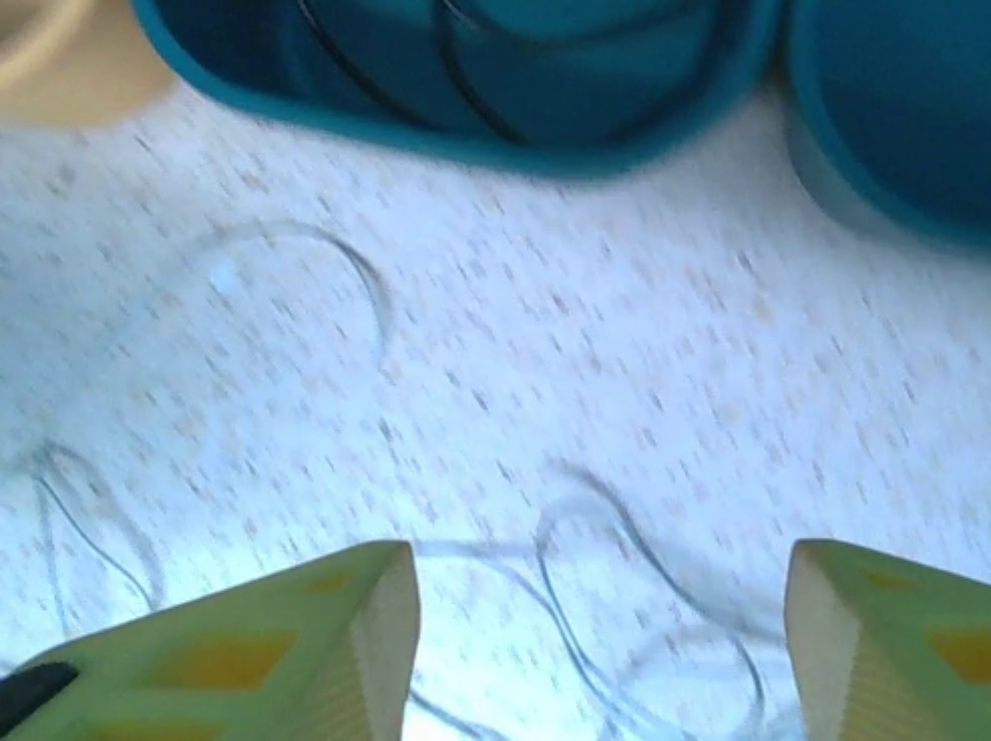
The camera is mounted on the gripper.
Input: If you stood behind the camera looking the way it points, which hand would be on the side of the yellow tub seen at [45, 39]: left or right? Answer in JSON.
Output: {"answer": "left"}
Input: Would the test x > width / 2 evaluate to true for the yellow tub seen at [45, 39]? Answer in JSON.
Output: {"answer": "no"}
